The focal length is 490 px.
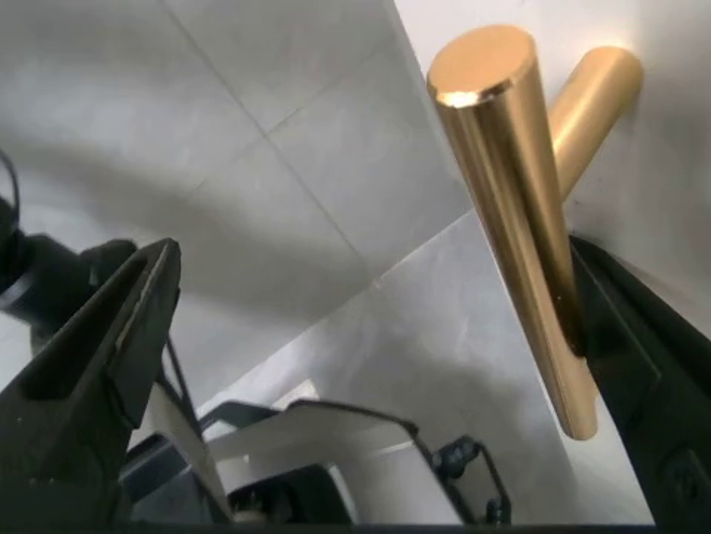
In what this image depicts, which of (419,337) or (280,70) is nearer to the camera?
(280,70)

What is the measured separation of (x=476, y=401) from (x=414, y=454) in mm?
236

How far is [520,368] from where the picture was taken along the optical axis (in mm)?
750

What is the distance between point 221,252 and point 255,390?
0.362 metres

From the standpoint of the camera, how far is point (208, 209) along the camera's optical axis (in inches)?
27.09

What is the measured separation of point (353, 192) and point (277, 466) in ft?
1.396

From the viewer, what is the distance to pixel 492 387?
75.2 centimetres

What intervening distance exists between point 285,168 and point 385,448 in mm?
405

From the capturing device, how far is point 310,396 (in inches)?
35.40

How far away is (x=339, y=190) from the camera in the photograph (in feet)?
2.527

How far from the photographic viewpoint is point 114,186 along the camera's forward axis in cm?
61.7

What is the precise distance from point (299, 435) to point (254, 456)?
60 mm

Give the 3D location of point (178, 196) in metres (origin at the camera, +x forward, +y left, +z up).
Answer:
(0.660, 0.245, 0.098)

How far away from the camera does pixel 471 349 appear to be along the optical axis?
2.615ft

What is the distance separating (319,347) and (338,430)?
37.4 centimetres

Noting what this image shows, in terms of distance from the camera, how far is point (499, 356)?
771 millimetres

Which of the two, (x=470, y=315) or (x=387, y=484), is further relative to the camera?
(x=470, y=315)

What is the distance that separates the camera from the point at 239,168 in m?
0.664

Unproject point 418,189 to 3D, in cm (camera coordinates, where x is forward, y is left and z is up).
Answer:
(82.5, -10.6, 13.1)

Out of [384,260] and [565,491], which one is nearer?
[565,491]

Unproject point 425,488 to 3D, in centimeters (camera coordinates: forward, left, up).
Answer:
(53.0, -7.6, -24.1)
